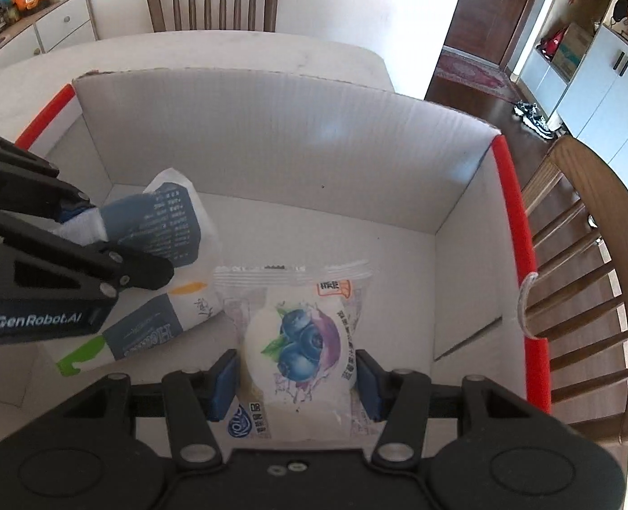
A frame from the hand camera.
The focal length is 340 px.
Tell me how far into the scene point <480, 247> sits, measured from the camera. approx. 170 millimeters
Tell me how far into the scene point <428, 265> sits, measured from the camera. approx. 237 millimeters
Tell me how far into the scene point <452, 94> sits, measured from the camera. approx. 1838 millimeters
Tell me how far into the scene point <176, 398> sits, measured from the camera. approx. 71 millimeters
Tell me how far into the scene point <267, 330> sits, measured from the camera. approx. 132 millimeters
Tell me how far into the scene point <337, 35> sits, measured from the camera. approx. 970 millimeters
